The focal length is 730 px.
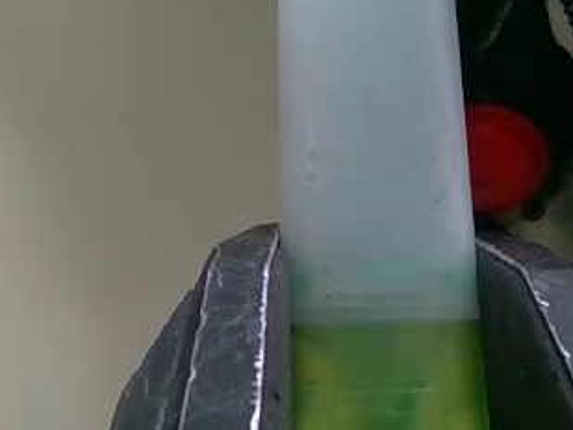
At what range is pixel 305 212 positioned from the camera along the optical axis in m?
0.091

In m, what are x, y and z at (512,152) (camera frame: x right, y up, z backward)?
(0.034, 0.009, -0.109)

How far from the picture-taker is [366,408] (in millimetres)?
87

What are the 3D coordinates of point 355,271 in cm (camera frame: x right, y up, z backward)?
(0.8, -0.7, -8.9)

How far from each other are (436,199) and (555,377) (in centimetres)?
3.0

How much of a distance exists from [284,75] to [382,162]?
18 millimetres

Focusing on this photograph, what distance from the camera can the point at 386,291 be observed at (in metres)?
0.088

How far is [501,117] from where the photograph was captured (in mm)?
109

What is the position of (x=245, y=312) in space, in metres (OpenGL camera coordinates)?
(-0.004, -0.010, -0.074)

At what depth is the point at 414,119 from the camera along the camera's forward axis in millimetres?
92

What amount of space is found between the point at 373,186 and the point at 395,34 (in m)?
0.021

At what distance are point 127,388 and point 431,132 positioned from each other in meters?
0.049

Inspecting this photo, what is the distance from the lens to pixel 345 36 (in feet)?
0.312

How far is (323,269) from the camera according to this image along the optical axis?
0.293 ft

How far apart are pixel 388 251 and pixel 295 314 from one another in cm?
1.3

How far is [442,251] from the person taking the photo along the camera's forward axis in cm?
8.9

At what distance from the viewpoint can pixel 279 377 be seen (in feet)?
0.235

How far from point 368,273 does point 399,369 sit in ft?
0.039
